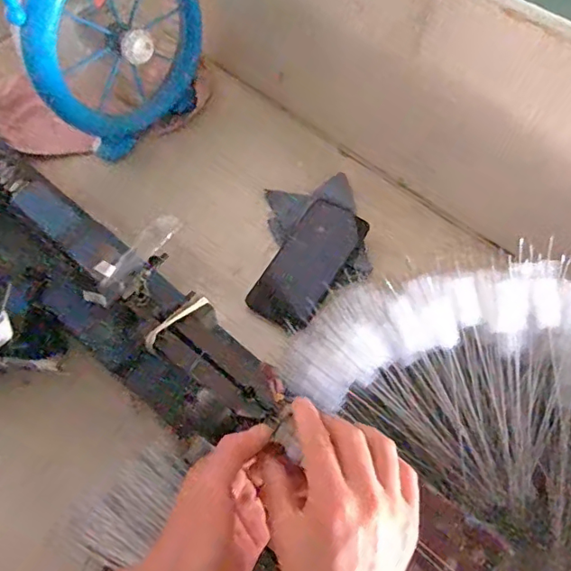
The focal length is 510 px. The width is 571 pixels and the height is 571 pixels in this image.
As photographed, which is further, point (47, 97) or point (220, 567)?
point (47, 97)

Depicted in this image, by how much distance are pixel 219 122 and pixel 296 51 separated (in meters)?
0.148

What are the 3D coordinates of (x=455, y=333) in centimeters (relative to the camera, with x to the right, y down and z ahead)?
(14.1, 3.8, 41.7)

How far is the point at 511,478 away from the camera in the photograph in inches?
18.01

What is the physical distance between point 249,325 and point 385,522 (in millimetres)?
300

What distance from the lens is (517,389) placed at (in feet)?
1.464

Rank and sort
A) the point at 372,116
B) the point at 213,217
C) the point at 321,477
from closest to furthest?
1. the point at 321,477
2. the point at 372,116
3. the point at 213,217

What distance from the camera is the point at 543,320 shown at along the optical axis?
41.5 centimetres

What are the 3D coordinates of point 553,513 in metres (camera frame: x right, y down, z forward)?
(0.239, 0.201, 0.456)

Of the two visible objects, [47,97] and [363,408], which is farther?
[47,97]

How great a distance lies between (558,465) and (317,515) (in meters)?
0.274

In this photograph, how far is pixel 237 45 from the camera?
72.3cm

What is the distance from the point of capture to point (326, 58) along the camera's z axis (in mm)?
668

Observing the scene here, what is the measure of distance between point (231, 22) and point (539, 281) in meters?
0.548

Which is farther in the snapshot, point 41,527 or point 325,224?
point 325,224

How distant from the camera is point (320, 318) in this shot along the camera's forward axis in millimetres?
506

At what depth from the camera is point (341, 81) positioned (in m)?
0.670

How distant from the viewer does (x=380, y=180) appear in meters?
0.697

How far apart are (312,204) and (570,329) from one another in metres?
0.321

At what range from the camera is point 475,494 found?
456 mm

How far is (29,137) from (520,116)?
64.5 centimetres

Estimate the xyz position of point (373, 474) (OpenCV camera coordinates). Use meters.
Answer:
(0.054, 0.113, 0.314)

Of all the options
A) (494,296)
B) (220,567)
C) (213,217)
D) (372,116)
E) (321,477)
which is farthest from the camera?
(213,217)
